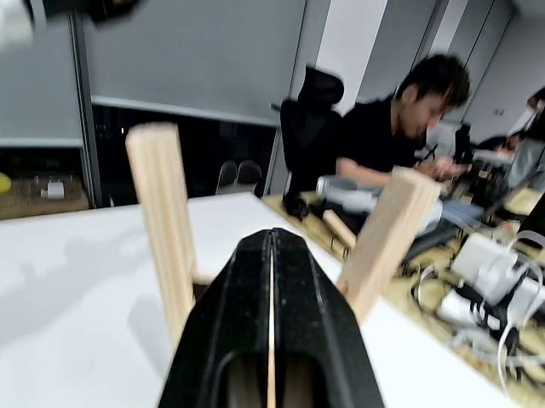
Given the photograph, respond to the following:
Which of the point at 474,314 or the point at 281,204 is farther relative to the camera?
the point at 281,204

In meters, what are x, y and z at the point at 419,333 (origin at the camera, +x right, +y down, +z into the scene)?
(0.212, 0.164, 0.373)

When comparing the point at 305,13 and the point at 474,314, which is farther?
the point at 305,13

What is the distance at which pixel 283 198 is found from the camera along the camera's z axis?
2.230 feet

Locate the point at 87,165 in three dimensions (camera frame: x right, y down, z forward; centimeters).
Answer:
(-88.4, -26.3, 124.1)

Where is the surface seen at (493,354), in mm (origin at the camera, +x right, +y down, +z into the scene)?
(306, 185, 354)

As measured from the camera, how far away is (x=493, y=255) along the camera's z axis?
45.3cm

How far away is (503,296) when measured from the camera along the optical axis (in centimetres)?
41.0

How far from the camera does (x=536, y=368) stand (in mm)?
349

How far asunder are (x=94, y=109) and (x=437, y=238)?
4.675 ft

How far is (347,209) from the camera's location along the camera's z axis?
65.8 cm

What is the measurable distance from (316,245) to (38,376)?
44.1cm

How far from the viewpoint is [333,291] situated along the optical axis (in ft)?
0.210

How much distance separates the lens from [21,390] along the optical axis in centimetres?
22.4

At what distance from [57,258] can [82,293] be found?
86mm

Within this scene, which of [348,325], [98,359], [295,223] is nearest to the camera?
[348,325]

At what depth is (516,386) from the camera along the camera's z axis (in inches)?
13.17

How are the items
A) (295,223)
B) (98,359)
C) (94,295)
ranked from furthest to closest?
(295,223)
(94,295)
(98,359)

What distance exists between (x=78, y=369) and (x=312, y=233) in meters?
0.451

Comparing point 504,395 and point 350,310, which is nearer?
point 350,310

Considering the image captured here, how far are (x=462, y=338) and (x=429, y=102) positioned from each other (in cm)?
80.9

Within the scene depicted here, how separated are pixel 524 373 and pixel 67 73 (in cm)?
156.6

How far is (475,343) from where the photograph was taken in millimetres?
375
